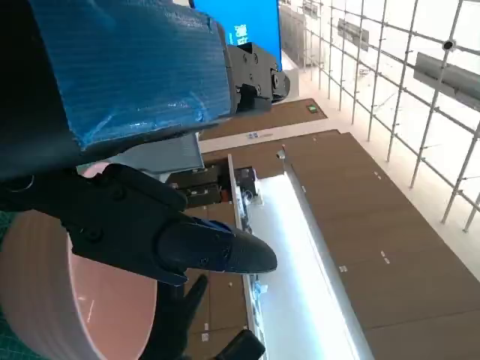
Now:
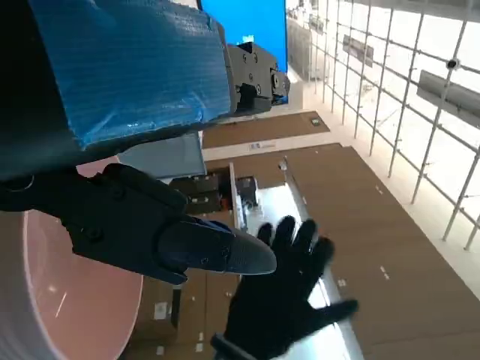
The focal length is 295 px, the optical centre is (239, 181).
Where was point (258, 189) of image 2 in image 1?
[257, 179]
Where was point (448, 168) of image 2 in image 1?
[446, 151]
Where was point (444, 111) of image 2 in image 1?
[441, 93]
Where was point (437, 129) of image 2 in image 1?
[434, 112]
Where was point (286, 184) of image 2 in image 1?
[285, 173]
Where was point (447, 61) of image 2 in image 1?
[443, 42]
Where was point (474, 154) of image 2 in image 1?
[472, 135]
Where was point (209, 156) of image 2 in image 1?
[207, 147]
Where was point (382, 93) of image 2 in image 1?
[379, 77]
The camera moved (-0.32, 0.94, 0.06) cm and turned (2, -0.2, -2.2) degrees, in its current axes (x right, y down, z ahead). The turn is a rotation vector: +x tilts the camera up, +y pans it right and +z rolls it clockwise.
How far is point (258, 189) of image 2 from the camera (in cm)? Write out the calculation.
Match in image 1: (257, 179)
Lens distortion: small
Corrected for the turn = (257, 179) rotated by (-2, 0.2, 2.2) degrees = (258, 190)
Disparity in y = 190 - 189 = 1 px, too small to triangulate
Depth by eye: about 356.3 cm
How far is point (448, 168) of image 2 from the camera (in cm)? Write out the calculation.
Match in image 1: (446, 151)
Lens distortion: small
Corrected for the turn = (446, 151) rotated by (-2, 0.2, 2.2) degrees = (448, 169)
Disparity in y = 169 - 168 = 1 px, too small to triangulate
Depth by eye: about 296.5 cm
